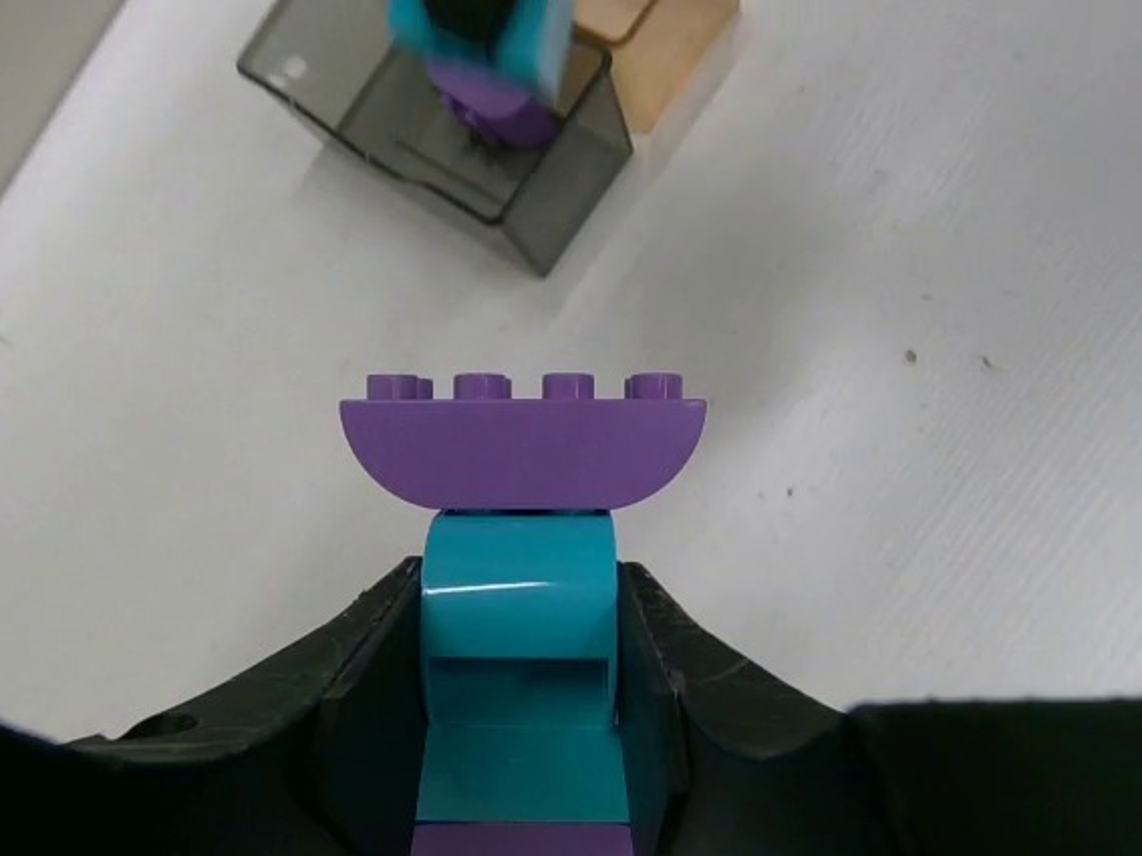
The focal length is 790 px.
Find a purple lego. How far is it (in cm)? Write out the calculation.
Pixel: (476, 450)
Opposite edges: (349, 442), (697, 442)
Size in pixels = 697 − 349 = 348 px
True size ≈ 6.0 cm
Depth = focal length × true size / size in pixels = 790 × 6.0 / 348 = 13.6 cm
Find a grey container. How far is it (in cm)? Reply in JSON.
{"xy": [325, 55], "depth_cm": 37.3}
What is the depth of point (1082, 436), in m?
0.287
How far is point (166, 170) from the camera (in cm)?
43.6
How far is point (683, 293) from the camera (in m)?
0.339
